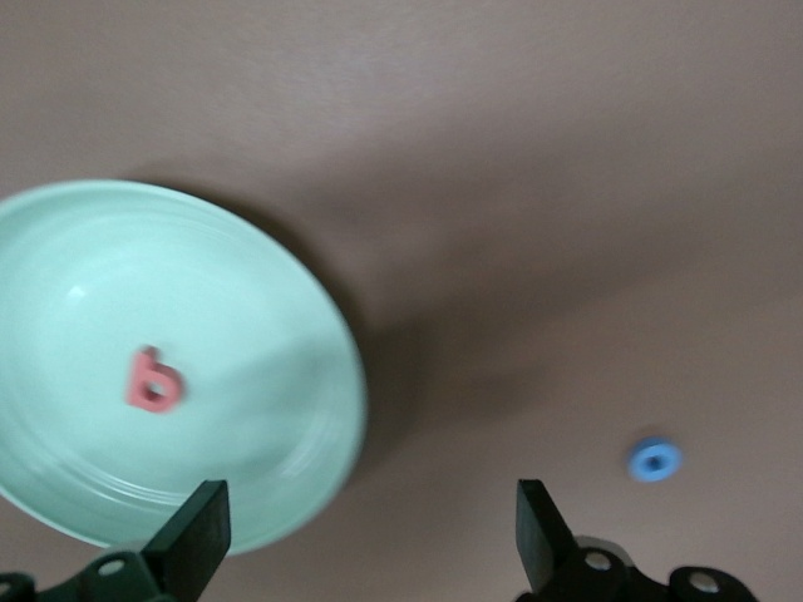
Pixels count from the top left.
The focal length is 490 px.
the pale mint-green plate @ (118,269) side relative to gripper (left/right) ... left
the pale mint-green plate @ (118,269) forward offset from the fingertips along the tool axis (mm) ... 62
Vertical TCP aim correction toward the pale mint-green plate @ (118,269) (wrist cam) ... up
